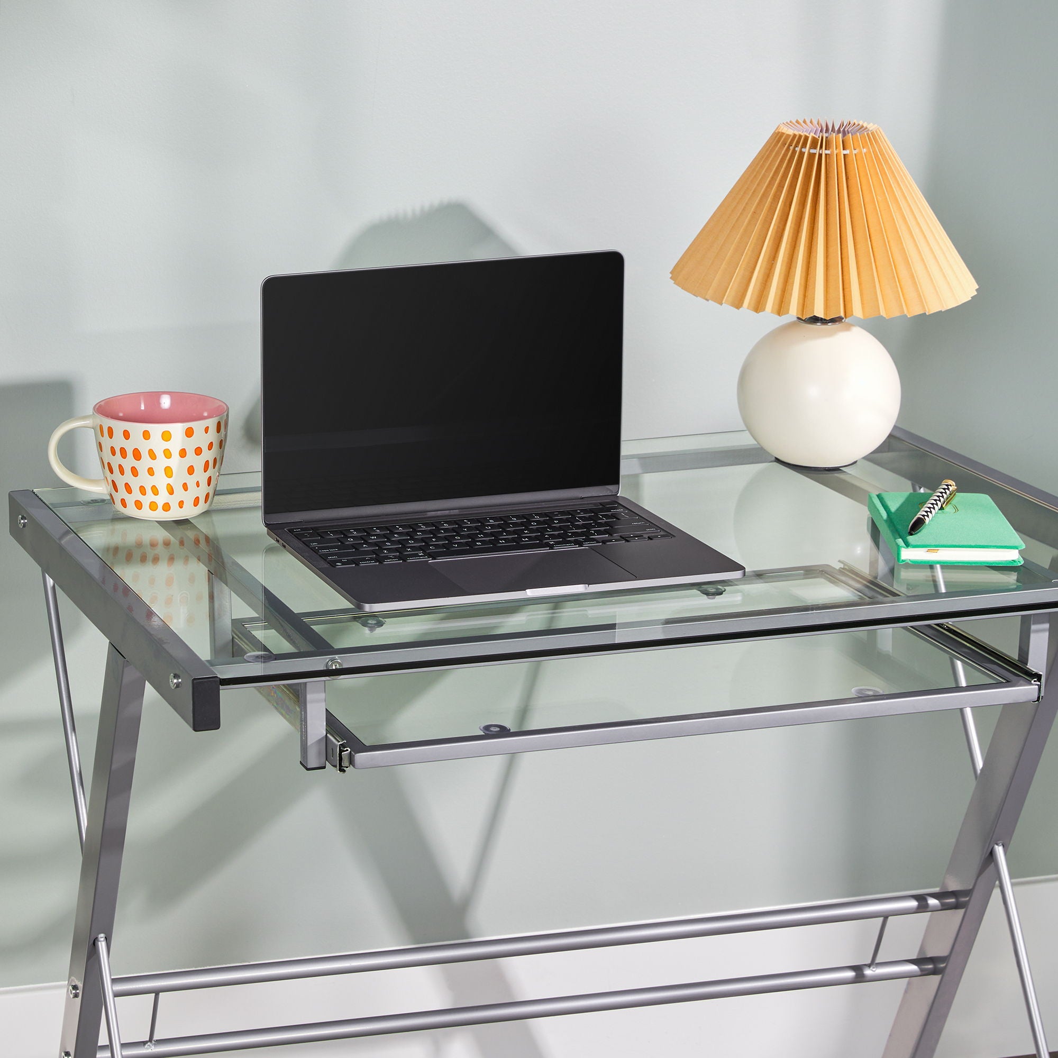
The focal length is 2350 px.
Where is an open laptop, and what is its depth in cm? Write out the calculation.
Position in the image: (456, 432)
Opposite edges: (261, 348), (739, 568)
Apparent size = sqrt((739 - 261)**2 + (568 - 348)**2) = 526 px
Physical size ~ 41.5 cm
Distance from the camera = focal length * physical size / apparent size = 2350 * 41.5 / 526 = 185.4 cm
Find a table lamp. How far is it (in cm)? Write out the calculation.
Position in the image: (824, 274)
Opposite edges: (814, 464), (830, 121)
Apparent size = sqrt((830 - 814)**2 + (464 - 121)**2) = 343 px
Physical size ~ 27.6 cm
Distance from the camera = focal length * physical size / apparent size = 2350 * 27.6 / 343 = 189.1 cm
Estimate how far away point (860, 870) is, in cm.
237.3
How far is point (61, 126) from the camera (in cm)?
193.0
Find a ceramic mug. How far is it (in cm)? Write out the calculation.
Position in the image: (151, 452)
Opposite edges: (47, 454), (223, 449)
Apparent size = sqrt((223 - 47)**2 + (454 - 449)**2) = 176 px
Physical size ~ 13.5 cm
Distance from the camera = focal length * physical size / apparent size = 2350 * 13.5 / 176 = 180.3 cm
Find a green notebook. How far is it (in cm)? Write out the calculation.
Position in the image: (947, 530)
Opposite edges: (870, 515), (1023, 545)
Apparent size = sqrt((1023 - 870)**2 + (545 - 515)**2) = 156 px
Physical size ~ 11.7 cm
Distance from the camera = focal length * physical size / apparent size = 2350 * 11.7 / 156 = 176.2 cm
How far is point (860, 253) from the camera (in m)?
1.87
